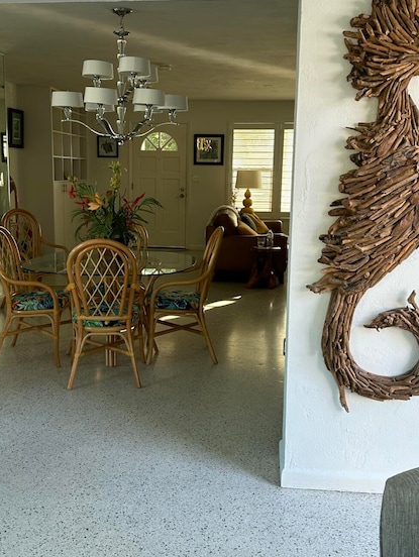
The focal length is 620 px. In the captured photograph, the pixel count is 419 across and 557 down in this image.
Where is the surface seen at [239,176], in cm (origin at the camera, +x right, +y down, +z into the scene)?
(47, -160, 967)

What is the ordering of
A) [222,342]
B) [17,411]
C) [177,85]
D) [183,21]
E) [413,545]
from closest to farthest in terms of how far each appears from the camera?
[413,545] → [17,411] → [183,21] → [222,342] → [177,85]

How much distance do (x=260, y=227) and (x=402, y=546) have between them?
6620 millimetres

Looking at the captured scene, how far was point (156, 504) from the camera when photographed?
2.74 metres

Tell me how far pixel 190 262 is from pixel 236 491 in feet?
6.74

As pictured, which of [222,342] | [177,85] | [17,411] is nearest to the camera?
[17,411]

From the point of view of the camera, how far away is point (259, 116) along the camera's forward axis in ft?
32.0

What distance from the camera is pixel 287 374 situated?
2863 millimetres

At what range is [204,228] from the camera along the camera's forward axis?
10.2m

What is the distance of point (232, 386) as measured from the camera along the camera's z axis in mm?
4168

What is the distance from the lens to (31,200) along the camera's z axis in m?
8.26

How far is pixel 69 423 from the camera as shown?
11.6 ft

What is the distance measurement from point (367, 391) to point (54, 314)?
2462 mm

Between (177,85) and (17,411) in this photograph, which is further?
(177,85)

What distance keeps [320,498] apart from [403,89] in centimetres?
181

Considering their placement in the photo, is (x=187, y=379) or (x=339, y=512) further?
(x=187, y=379)

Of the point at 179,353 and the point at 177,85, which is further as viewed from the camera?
the point at 177,85

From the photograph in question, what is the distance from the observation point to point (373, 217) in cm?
263

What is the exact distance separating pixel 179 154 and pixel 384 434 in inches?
306

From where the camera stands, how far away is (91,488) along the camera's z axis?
9.33 ft

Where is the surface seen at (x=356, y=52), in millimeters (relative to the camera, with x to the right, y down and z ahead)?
(604, -928, 2545)

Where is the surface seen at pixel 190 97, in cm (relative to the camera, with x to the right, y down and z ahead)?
(-29, -274, 927)

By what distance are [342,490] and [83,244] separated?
79.9 inches
